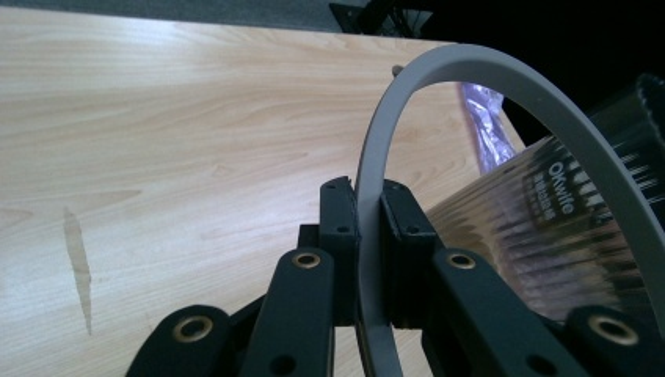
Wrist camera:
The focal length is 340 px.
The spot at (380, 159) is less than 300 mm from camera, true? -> yes
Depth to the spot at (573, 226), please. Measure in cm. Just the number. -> 23.6
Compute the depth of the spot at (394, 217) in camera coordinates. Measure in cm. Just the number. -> 8.5
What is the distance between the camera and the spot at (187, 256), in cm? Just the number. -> 28.5
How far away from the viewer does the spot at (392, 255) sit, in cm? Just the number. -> 7.9
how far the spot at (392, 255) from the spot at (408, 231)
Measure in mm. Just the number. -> 7
